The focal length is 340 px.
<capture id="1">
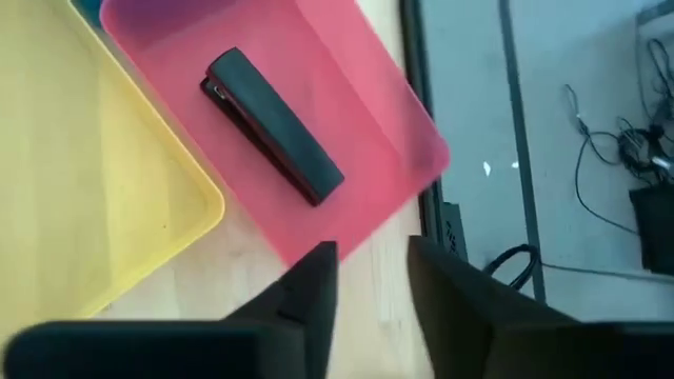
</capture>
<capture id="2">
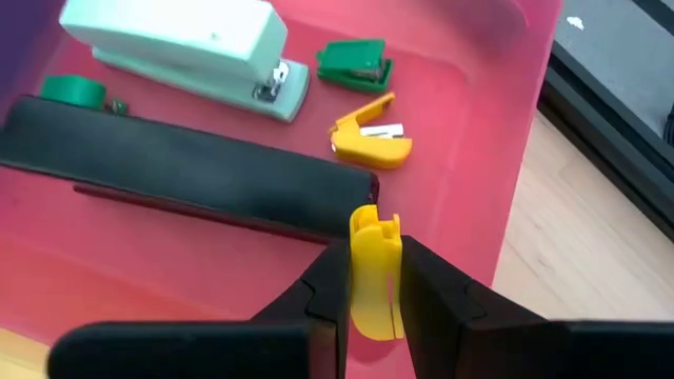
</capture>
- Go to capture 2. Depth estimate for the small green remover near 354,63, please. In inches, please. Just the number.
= 6.7
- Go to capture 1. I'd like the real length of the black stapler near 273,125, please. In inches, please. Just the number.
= 5.6
